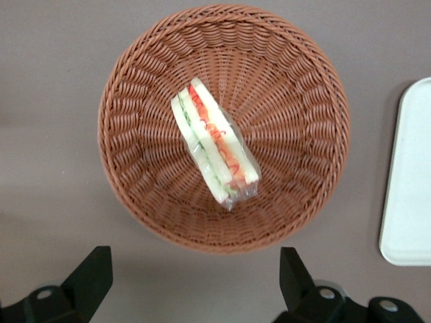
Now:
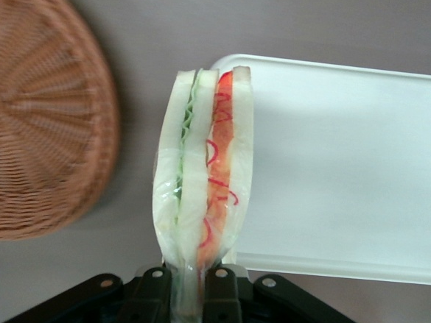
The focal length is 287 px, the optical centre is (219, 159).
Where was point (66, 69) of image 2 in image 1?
[290, 103]
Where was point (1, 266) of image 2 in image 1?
[199, 283]
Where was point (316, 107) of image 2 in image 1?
out of view
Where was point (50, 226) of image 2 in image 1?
[282, 235]
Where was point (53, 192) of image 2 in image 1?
[267, 208]
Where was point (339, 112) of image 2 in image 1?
out of view
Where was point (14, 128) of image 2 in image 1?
hidden
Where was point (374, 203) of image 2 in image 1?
out of view
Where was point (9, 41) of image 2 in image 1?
[246, 86]
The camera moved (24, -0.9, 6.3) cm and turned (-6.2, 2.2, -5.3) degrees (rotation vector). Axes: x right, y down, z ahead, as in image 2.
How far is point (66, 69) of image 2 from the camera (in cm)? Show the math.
Same point in image 1: (290, 103)
Lens distortion: small
Corrected for the turn = (290, 103) rotated by (6.2, -2.2, 5.3) degrees = (286, 77)
Shift in x = 286 - 66 = 220 px
Pixels from centre = 286 - 219 = 67 px
Depth = (focal length × move right - pixels from centre × move ahead) / shift = (287 × 24 - 67 × 6.3) / 220 = (6888 - 422.1) / 220 = 6465.9 / 220 = 29.4 cm
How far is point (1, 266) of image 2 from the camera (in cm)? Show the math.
Same point in image 1: (199, 283)
Lens distortion: small
Corrected for the turn = (199, 283) rotated by (6.2, -2.2, 5.3) degrees = (179, 245)
Shift in x = 179 - 1 = 178 px
Pixels from centre = 179 - 219 = -40 px
Depth = (focal length × move right - pixels from centre × move ahead) / shift = (287 × 24 - (-40) × 6.3) / 178 = (6888 - (-252)) / 178 = 7140 / 178 = 40.1 cm
